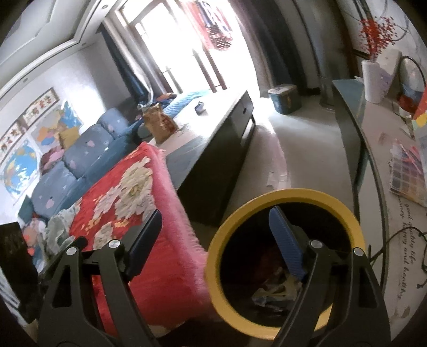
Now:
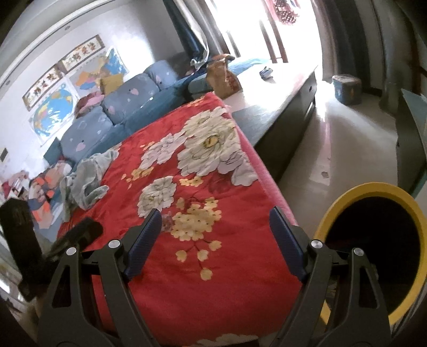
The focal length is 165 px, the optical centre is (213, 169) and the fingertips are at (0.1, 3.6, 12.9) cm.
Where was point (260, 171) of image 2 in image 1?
[164, 207]
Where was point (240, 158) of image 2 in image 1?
[147, 201]
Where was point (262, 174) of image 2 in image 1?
[165, 210]
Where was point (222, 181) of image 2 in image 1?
[138, 220]
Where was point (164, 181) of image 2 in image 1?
[107, 226]
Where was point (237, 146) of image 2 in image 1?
[147, 192]
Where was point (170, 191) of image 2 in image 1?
[110, 232]
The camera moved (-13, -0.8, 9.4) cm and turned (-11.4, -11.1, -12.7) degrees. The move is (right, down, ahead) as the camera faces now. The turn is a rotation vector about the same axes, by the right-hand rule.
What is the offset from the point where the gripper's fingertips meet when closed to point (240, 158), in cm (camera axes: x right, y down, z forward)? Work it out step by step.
Same point in image 1: (147, 201)
Lens distortion: too large to triangulate
Depth ≈ 28.3 cm
Right of the camera = (x − centre x) × depth ÷ focal length = (240 − 213) × 28.3 ÷ 165 = 4.6 cm
Down from the camera = (y − centre y) × depth ÷ focal length = (158 − 169) × 28.3 ÷ 165 = -1.9 cm
From the fingertips = (right, down, depth) − fingertips = (4.6, -1.9, 28.3) − (0.1, 3.6, 12.9) = (4.5, -5.5, 15.4) cm
Between the fingers? no
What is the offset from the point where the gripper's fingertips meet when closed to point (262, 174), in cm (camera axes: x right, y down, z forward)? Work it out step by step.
Same point in image 1: (165, 210)
Lens distortion: too large to triangulate
Depth ≈ 26.7 cm
Right of the camera ≈ 8.2 cm
Down from the camera ≈ 0.8 cm
From the fingertips = (right, down, depth) − fingertips = (8.2, 0.8, 26.7) − (0.1, 3.6, 12.9) = (8.1, -2.8, 13.8) cm
Between the fingers? no
